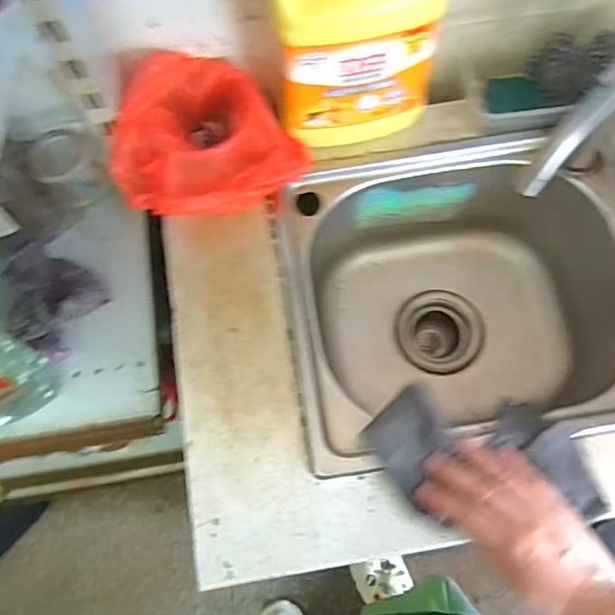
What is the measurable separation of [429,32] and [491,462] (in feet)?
1.24

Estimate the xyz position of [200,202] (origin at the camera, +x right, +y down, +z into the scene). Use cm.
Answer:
(-10.8, -10.6, 55.6)

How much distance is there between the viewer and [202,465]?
0.50m

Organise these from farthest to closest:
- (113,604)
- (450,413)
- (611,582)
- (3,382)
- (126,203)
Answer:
(113,604) → (450,413) → (126,203) → (3,382) → (611,582)

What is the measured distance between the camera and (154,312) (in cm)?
60.4

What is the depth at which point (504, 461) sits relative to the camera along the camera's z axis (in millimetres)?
473

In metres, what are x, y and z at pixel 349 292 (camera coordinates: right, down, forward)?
(0.055, -0.020, 0.721)

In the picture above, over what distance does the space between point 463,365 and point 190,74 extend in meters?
0.47

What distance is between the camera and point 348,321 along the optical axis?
709 mm

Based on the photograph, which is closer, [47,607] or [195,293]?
[195,293]

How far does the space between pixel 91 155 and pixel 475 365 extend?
50.1 cm

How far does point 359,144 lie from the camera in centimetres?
58.4

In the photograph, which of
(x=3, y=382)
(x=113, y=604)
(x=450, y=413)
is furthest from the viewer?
(x=113, y=604)

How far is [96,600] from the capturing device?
1281 millimetres

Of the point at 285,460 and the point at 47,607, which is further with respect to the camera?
the point at 47,607

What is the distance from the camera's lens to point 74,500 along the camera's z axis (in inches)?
54.79

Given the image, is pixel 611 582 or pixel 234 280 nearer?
pixel 611 582

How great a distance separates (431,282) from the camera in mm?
946

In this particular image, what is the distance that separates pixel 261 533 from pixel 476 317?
40.2 cm

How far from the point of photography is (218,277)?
1.741ft

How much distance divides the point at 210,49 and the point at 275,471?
1.358 ft

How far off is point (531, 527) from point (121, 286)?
458mm

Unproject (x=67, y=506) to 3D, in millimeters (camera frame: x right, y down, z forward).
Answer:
(-605, 502, 1388)
